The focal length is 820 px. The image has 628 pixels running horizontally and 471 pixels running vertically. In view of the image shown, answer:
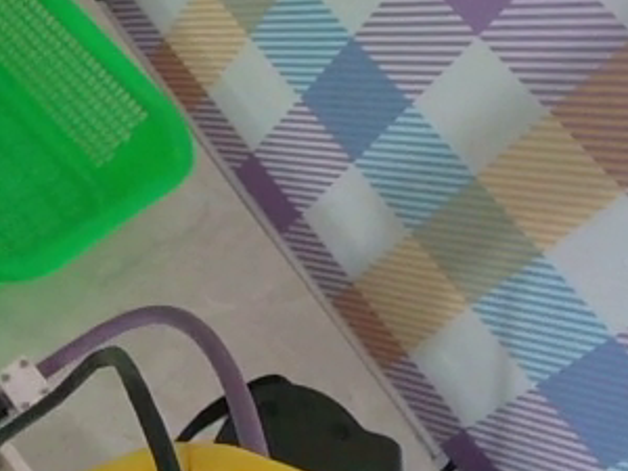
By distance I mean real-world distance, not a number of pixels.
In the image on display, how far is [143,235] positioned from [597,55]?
1.303 feet

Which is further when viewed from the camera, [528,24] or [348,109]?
[348,109]

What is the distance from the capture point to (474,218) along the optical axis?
77.7cm

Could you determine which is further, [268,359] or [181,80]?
[181,80]

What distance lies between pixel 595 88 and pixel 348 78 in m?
0.226

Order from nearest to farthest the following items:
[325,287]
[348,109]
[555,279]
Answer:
[555,279]
[348,109]
[325,287]

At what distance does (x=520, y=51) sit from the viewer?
0.716m

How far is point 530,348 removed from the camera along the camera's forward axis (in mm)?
778

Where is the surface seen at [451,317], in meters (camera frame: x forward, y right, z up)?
(0.814, 0.126, -0.076)

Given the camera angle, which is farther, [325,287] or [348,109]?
[325,287]

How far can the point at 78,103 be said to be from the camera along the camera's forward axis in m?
0.679

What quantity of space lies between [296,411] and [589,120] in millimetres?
486

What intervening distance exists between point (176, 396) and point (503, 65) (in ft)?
1.279

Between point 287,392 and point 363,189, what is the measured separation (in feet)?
1.773

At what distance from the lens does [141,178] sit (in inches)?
25.97

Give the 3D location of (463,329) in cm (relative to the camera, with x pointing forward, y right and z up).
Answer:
(81.0, 13.7, -8.7)

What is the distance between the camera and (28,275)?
19.15 inches

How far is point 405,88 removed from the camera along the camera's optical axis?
2.561ft

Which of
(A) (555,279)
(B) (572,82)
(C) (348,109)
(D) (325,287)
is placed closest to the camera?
(B) (572,82)

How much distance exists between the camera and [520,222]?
2.477 feet

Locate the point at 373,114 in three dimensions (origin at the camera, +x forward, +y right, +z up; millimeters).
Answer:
(805, 56, 117)

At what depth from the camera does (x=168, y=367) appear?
63.2 cm

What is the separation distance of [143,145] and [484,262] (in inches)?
12.96
